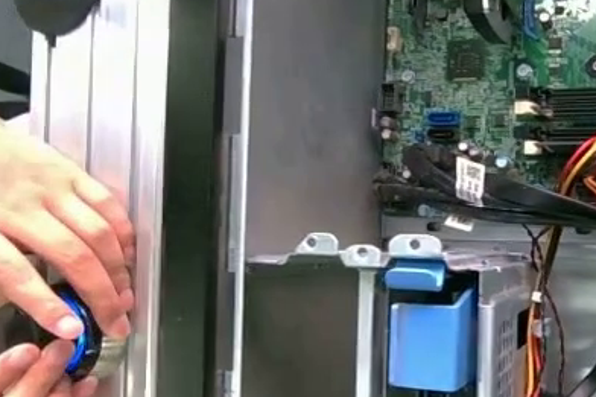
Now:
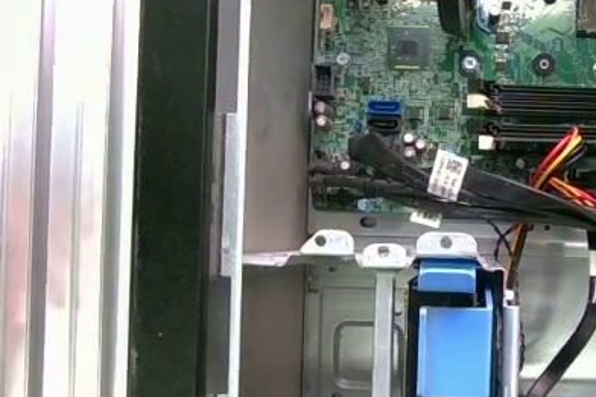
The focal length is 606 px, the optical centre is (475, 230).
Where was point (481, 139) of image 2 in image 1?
[526, 144]
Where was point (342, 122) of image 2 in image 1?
[407, 134]
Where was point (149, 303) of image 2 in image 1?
[172, 293]
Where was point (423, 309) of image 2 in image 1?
[395, 305]
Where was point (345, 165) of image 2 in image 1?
[407, 173]
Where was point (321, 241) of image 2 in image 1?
[312, 242]
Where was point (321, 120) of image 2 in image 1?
[386, 134]
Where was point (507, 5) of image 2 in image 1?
[560, 10]
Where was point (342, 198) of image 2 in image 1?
[405, 204]
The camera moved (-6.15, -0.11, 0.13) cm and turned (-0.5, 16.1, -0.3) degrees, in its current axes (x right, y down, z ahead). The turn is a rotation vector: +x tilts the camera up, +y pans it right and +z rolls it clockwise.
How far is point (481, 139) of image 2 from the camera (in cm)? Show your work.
In image 1: (526, 144)
Lens distortion: small
Without the rotation = (526, 144) rotated by (0.5, -16.1, 0.3) degrees = (354, 137)
Parallax in x = 354 − 481 = -127 px
Pixels from centre = 354 − 475 = -121 px
Depth = (focal length × move right − pixels from centre × move ahead) / parallax = (606 × (-6.15) − (-121) × 0.13) / (-127) = (-3726.9 − (-15.73)) / (-127) = -3711.17 / (-127) = 29.2 cm
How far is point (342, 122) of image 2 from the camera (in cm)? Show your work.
In image 1: (407, 134)
Lens distortion: small
Without the rotation = (407, 134) rotated by (0.5, -16.1, 0.3) degrees = (224, 120)
Parallax in x = 224 − 342 = -118 px
Pixels from centre = 224 − 475 = -251 px
Depth = (focal length × move right − pixels from centre × move ahead) / parallax = (606 × (-6.15) − (-251) × 0.13) / (-118) = (-3726.9 − (-32.63)) / (-118) = -3694.27 / (-118) = 31.3 cm
